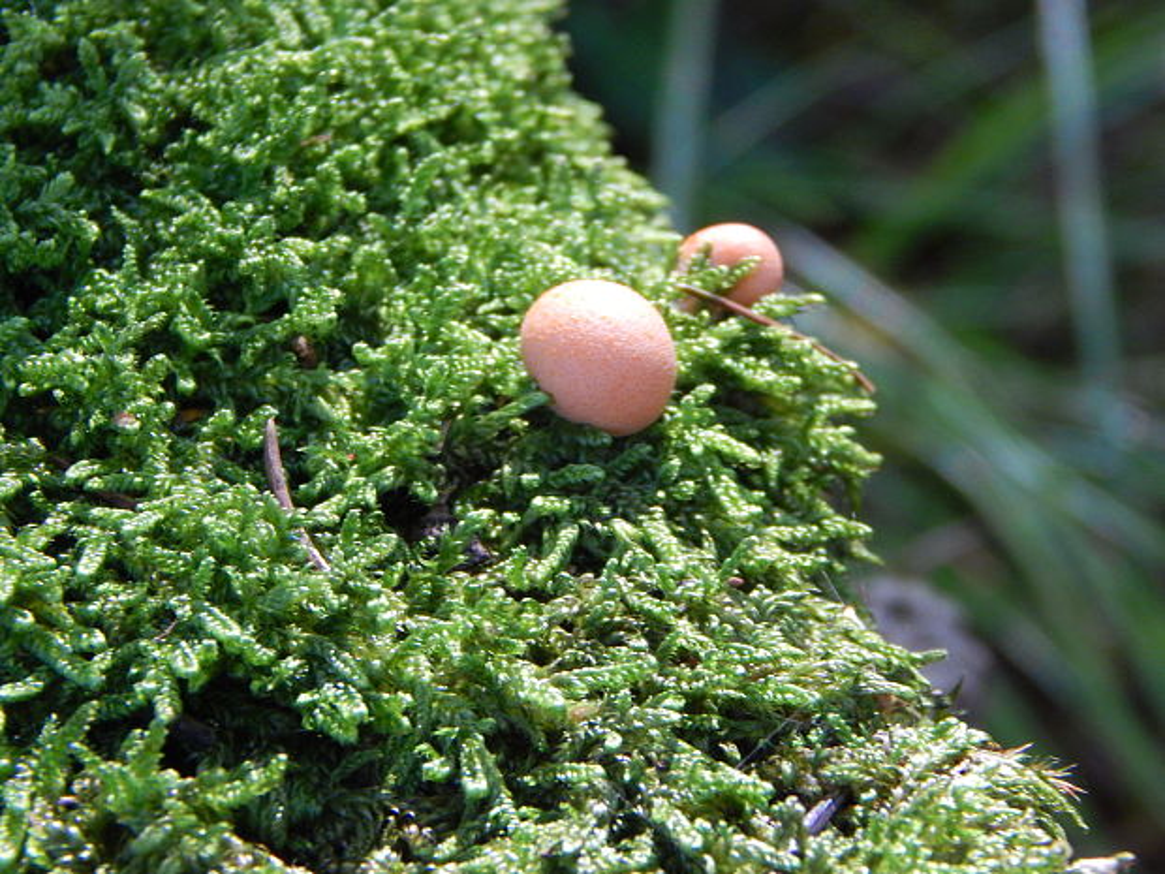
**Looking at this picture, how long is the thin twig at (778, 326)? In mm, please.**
15 mm.

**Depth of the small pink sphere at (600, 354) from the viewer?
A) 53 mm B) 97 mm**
B

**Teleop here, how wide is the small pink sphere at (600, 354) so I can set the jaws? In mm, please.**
10 mm.

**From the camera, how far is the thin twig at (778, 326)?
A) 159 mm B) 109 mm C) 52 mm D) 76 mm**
B

